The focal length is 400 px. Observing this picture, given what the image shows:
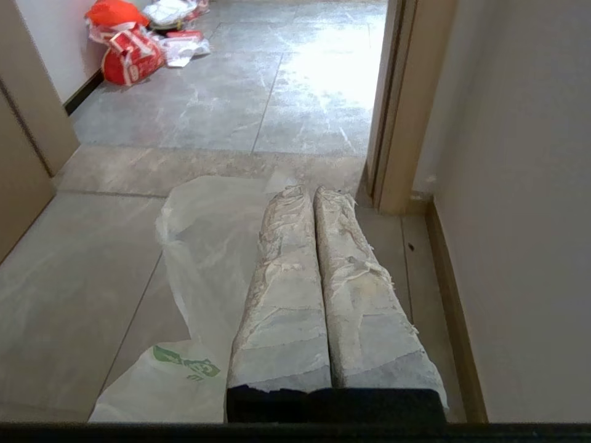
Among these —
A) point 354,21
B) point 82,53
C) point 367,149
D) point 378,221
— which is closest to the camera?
point 378,221

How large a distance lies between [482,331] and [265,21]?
2056 mm

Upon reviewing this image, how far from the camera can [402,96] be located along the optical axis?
867 mm

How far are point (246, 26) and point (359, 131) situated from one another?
1174 mm

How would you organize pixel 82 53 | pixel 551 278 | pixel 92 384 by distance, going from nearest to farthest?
pixel 551 278, pixel 92 384, pixel 82 53

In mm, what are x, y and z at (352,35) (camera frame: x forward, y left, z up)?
(2044, -286, 948)

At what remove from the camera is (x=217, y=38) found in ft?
6.681

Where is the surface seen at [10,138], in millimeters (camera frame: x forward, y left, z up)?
(989, 737, 214)

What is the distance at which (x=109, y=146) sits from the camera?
135.7cm

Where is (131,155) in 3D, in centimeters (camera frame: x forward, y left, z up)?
(131.2, 55.4, 22.0)

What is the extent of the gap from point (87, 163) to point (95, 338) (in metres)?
0.680

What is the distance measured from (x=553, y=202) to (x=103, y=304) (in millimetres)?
888

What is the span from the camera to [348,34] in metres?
2.058

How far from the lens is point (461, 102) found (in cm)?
87.9

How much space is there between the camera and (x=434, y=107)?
2.917ft

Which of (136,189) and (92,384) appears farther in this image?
(136,189)

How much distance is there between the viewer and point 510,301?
629mm

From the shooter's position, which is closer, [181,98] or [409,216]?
[409,216]

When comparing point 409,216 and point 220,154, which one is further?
point 220,154

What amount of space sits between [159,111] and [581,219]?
1.422 meters

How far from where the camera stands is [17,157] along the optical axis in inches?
39.93

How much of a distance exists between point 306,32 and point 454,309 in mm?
1713

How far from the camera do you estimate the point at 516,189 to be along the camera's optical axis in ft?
2.092
